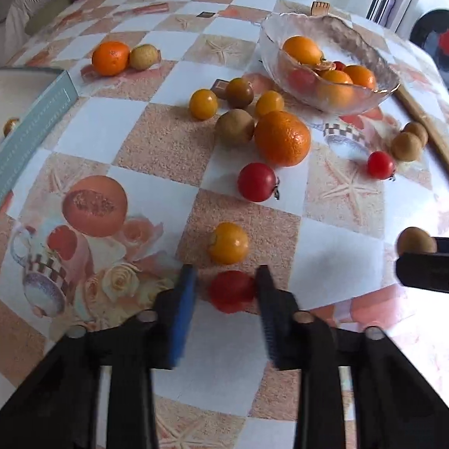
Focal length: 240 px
Q1. Is the yellow tomato seen at <228, 243> too wide to fit in a gripper that opens to 4.5 centimetres?
A) Yes
B) No
A1. B

Q2. where is the red cherry tomato seen at <232, 291> relative to the yellow tomato seen at <228, 243> in camera left/right, up/down, forward/back terms?
A) right: 0.2 centimetres; up: 2.3 centimetres; back: 0.6 centimetres
B) right: 0.2 centimetres; down: 2.3 centimetres; back: 0.6 centimetres
A2. B

